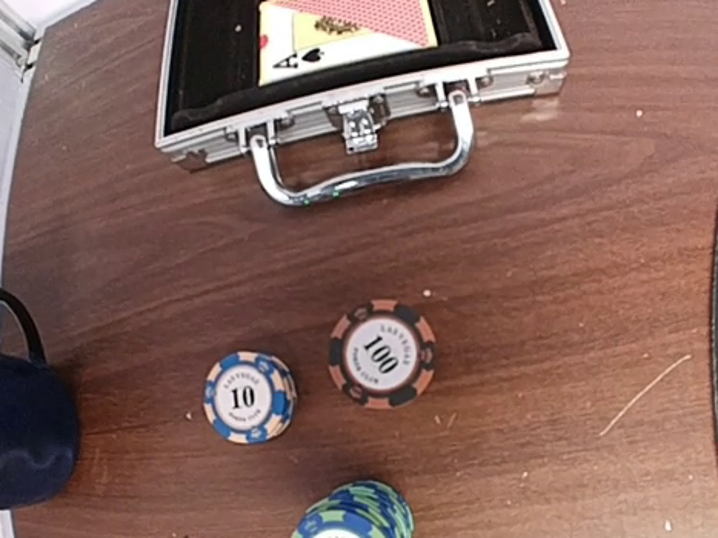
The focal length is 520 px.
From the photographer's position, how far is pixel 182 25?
0.274 m

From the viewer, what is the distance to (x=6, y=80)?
39.3 cm

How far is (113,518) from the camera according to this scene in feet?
0.773

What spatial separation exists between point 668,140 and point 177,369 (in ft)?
0.896

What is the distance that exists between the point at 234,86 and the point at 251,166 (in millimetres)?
44

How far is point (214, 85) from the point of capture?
25.9 cm

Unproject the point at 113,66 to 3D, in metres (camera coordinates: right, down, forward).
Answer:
(-0.175, -0.145, 0.324)

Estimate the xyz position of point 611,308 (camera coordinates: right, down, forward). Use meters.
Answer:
(0.111, 0.016, 0.209)

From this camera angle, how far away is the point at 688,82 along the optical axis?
0.751 feet

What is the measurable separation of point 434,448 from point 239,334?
0.107 metres

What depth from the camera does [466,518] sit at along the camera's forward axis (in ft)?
0.653

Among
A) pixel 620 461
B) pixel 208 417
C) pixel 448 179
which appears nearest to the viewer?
pixel 620 461

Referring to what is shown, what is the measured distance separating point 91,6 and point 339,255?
0.322 metres

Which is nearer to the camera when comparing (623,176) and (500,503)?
(500,503)

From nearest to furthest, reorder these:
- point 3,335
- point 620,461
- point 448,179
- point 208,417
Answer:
point 620,461 → point 208,417 → point 448,179 → point 3,335

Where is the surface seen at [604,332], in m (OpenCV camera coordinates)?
(0.107, 0.027, 0.207)

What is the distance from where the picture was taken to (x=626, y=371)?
0.657 feet

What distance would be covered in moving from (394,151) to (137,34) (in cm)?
22.3

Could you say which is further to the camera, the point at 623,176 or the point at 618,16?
the point at 618,16

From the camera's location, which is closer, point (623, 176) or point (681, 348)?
point (681, 348)

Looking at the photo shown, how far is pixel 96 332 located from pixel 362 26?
0.217 m

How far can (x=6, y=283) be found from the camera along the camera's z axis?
29.7 cm

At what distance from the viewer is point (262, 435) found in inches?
8.35
